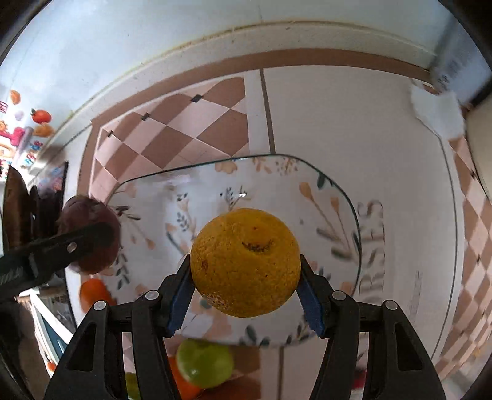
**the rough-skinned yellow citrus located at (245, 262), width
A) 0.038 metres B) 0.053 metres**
B

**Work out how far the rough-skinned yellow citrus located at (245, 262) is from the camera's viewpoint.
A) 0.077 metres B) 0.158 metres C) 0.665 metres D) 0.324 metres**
A

